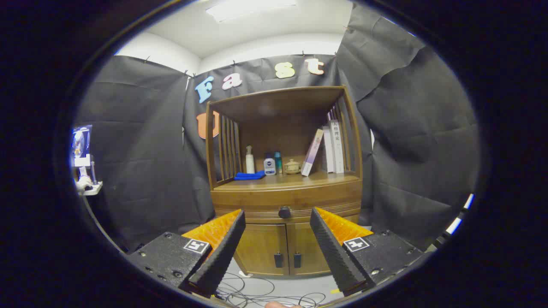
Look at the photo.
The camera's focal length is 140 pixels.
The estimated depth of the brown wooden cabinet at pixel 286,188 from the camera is 0.43 metres.
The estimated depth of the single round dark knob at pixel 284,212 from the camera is 0.39 metres.
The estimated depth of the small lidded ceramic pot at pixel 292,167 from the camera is 0.69 metres.
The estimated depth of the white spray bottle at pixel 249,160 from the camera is 0.74 metres.
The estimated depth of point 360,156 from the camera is 0.39 metres.
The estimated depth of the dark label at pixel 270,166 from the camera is 0.74 metres.
